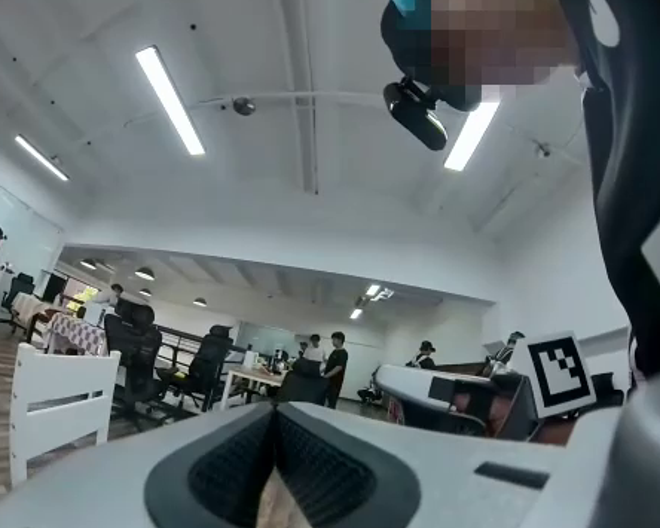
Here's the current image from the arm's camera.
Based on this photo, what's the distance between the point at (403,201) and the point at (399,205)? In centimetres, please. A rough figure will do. ~12 centimetres.
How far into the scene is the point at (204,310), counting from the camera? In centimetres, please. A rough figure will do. ~513 centimetres.
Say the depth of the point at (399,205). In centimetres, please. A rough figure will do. ~342 centimetres.
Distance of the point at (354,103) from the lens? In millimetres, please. ~2235 millimetres.
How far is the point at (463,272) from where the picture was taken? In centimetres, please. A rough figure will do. ~309 centimetres.
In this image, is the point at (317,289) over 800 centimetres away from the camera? No.
